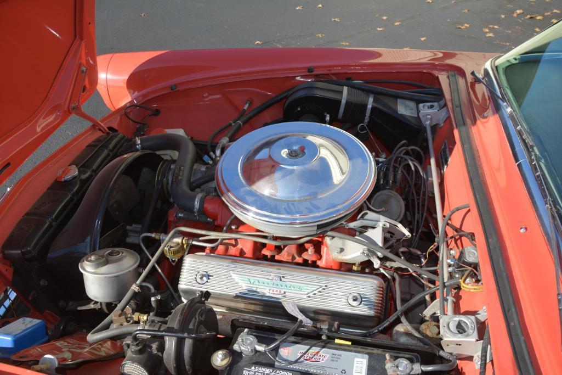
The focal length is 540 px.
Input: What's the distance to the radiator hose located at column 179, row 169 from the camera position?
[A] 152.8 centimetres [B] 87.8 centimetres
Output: A
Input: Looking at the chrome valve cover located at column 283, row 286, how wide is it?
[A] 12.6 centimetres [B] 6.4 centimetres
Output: A
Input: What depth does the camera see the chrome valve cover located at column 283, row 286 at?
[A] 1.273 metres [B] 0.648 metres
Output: A
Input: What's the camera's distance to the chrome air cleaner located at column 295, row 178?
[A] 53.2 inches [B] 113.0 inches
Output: A
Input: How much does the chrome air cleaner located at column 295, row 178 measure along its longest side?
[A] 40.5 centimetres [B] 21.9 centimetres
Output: A
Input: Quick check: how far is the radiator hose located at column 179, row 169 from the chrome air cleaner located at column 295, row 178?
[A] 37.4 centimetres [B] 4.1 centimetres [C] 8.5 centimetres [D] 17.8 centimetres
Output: A
